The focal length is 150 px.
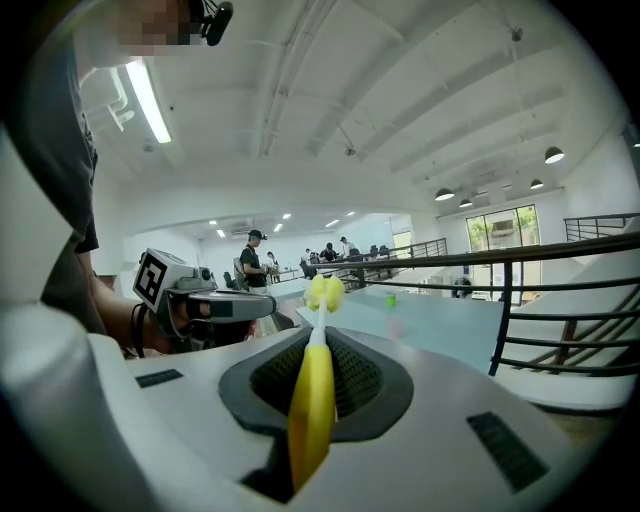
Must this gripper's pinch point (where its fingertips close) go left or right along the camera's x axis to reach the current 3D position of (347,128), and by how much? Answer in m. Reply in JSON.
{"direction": "right", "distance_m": 0.659}

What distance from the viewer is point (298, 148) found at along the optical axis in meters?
3.065

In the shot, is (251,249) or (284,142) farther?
(284,142)

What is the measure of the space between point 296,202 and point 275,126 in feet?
5.202

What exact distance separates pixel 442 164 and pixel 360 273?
17.157 ft

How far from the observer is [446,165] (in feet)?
12.239

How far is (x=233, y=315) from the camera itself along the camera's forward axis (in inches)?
6.04

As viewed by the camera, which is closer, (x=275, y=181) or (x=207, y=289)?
(x=207, y=289)

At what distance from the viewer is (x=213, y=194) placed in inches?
97.28

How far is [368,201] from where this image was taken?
4191 millimetres

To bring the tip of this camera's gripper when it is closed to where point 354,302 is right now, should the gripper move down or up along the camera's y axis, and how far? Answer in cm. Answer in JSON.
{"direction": "down", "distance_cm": 33.9}

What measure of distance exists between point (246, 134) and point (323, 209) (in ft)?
7.654

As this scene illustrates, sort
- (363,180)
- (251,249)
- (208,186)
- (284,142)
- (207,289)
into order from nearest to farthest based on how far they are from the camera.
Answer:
1. (207,289)
2. (251,249)
3. (208,186)
4. (284,142)
5. (363,180)

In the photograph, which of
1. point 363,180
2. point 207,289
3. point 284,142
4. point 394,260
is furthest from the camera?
point 363,180

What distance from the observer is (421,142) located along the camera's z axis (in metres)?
3.056

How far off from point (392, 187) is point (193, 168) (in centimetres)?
569.0

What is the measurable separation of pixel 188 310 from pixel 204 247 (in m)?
8.226

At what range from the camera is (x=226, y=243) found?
680.3 centimetres

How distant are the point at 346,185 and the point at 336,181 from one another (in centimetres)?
32.0

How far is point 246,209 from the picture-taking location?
275.5 cm

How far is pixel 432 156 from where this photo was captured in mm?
3431

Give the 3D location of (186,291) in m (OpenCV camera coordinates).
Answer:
(-0.170, 0.047, 0.157)

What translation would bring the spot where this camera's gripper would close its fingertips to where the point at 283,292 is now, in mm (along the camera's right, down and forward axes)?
(-472, 470, 1940)

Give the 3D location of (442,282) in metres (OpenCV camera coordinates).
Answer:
(6.645, 1.458, 6.630)

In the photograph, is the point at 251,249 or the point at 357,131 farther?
the point at 357,131

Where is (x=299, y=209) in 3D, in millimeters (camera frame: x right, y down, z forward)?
(-411, -1028, 3294)

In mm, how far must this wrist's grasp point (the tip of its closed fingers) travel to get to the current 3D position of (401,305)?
1050
